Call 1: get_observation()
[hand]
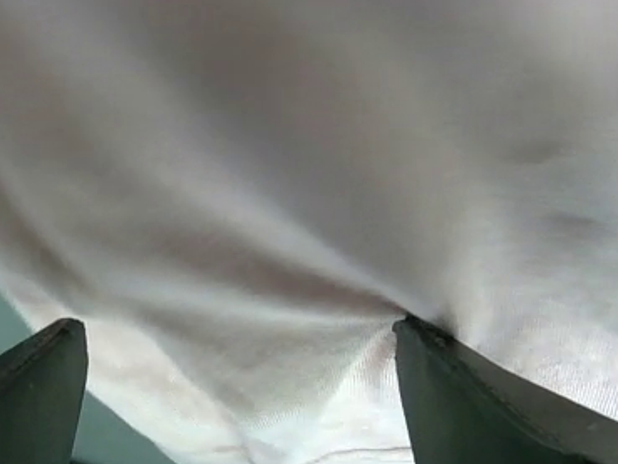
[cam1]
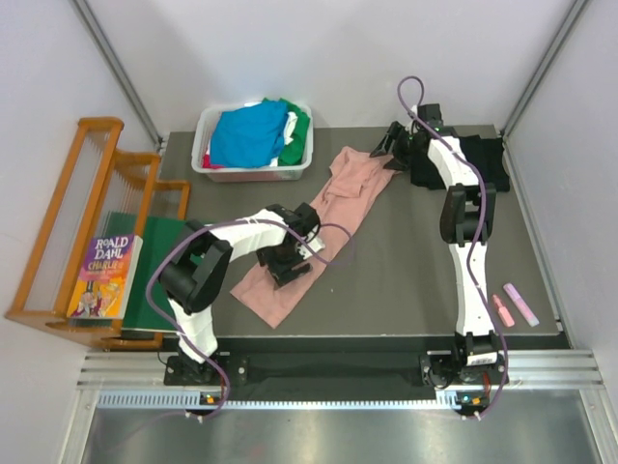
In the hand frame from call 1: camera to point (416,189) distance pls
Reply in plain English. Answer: Point (416,189) sits about 12.4 centimeters away.
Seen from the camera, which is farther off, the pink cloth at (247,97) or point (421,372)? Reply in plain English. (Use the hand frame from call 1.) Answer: I think point (421,372).
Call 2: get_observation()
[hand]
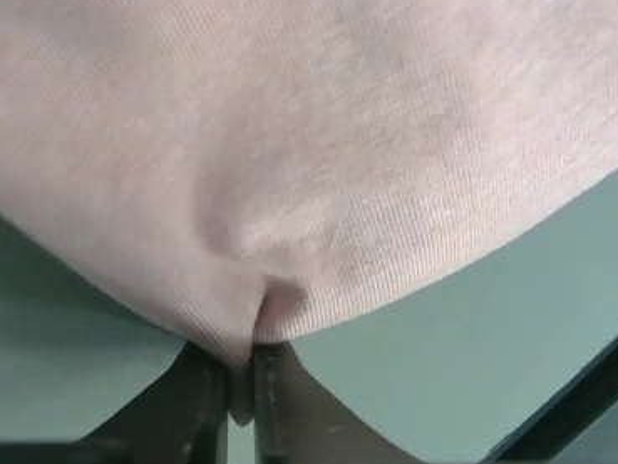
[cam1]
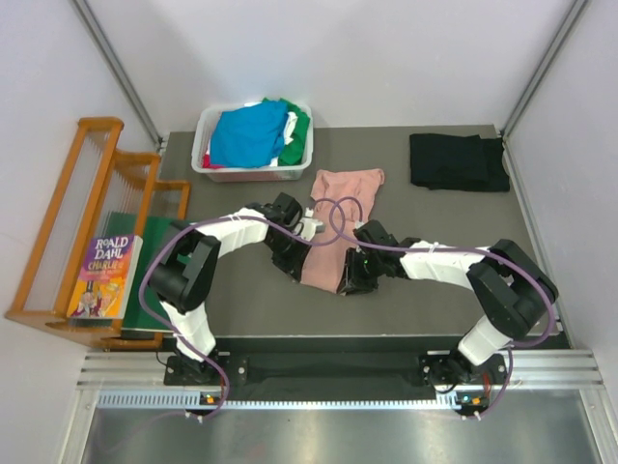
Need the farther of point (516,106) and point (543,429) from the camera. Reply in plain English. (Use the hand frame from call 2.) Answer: Point (543,429) is farther.
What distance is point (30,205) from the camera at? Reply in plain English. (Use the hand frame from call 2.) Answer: It's about 9.8 centimeters away.
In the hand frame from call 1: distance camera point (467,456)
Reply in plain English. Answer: Roughly 10.5 centimeters.
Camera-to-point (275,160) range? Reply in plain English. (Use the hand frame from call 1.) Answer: That's 11.8 centimeters.
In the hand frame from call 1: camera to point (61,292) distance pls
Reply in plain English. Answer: That's 15.1 centimeters.
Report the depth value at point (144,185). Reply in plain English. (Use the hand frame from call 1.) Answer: That's 12.5 centimeters.
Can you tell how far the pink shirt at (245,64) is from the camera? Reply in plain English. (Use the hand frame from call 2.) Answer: The camera is 9.8 centimeters from the pink shirt at (245,64).
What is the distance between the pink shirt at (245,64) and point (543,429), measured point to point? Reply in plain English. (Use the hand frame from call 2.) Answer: Looks like 22.8 centimeters.
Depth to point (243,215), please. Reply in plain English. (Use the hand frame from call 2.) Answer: It's roughly 10.5 centimeters from the lens.
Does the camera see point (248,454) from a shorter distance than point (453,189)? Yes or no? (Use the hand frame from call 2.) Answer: No.
